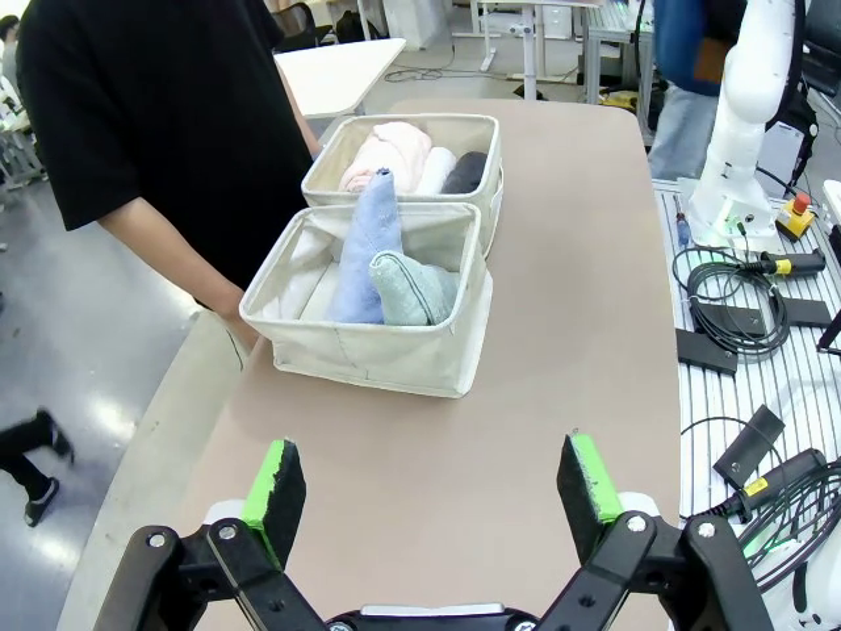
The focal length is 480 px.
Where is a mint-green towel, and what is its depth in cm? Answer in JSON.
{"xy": [418, 292], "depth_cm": 50.4}
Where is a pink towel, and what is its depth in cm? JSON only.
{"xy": [398, 147], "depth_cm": 71.7}
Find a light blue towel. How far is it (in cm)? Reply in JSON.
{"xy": [375, 226], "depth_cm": 57.7}
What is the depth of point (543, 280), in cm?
68.4
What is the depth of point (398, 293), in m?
0.50
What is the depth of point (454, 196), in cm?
62.3
